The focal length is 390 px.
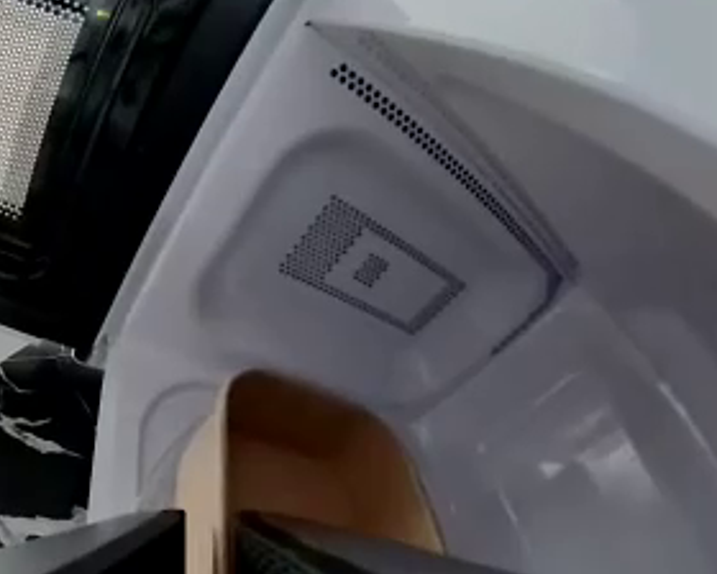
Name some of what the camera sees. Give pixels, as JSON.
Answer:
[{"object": "food container", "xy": [316, 462]}]

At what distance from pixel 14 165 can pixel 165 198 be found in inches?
3.07

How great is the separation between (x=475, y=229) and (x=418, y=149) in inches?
2.91

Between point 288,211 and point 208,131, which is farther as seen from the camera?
point 288,211

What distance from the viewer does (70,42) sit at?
0.380 feet

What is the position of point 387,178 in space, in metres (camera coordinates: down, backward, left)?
(-0.053, -0.199, -0.016)

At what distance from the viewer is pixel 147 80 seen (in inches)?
5.21

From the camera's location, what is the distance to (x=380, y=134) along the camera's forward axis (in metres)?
0.17

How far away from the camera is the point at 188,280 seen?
18.5 centimetres

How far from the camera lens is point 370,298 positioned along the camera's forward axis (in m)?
0.26

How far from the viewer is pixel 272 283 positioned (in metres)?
0.22

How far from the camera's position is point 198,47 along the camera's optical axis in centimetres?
13.1

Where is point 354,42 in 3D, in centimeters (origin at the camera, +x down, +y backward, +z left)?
(-8.9, -13.8, -0.4)

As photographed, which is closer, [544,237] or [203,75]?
[203,75]

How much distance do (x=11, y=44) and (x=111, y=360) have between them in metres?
0.17

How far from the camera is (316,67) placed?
0.465ft

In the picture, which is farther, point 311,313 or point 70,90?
point 311,313

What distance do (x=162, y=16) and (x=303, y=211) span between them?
109 mm
